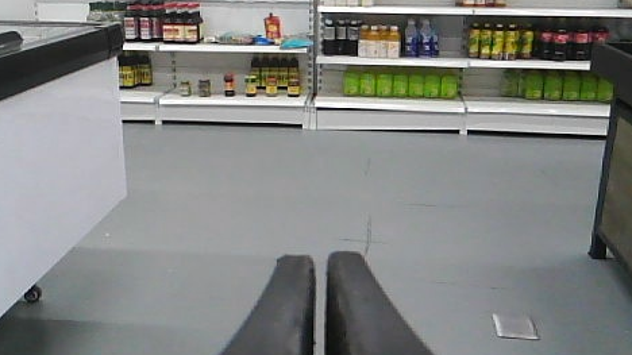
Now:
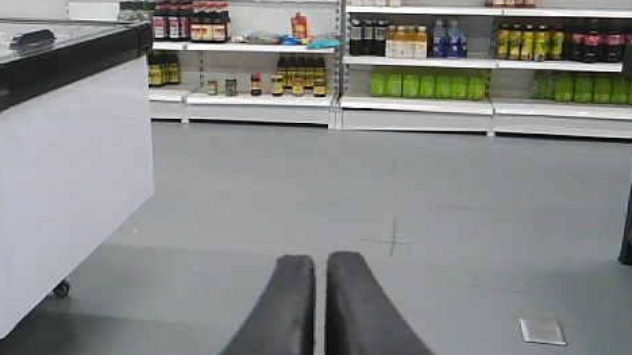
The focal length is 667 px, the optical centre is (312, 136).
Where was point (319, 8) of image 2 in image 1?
[292, 8]
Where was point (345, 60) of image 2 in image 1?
[318, 60]
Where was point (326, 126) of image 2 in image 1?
[300, 126]
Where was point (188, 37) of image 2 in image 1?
[160, 37]
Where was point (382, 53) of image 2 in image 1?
[355, 53]
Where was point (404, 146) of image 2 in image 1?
[378, 145]
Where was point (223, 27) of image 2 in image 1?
[195, 28]
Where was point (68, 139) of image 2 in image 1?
[37, 142]
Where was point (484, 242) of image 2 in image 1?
[457, 239]
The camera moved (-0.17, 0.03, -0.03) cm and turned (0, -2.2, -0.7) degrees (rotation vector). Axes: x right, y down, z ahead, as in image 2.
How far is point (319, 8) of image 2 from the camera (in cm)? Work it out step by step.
In image 1: (292, 8)
Lens distortion: small
Without the rotation = (292, 8) rotated by (0, 2.2, 0.7) degrees = (319, 8)
Disparity in x = 319 - 319 = 0 px, too small to triangulate
Estimated depth ≈ 408.3 cm
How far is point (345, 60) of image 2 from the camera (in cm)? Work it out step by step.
In image 1: (318, 60)
Lens distortion: small
Without the rotation = (318, 60) rotated by (0, 2.2, 0.7) degrees = (345, 60)
Disparity in x = 345 - 345 = 0 px, too small to triangulate
Estimated depth ≈ 386.4 cm
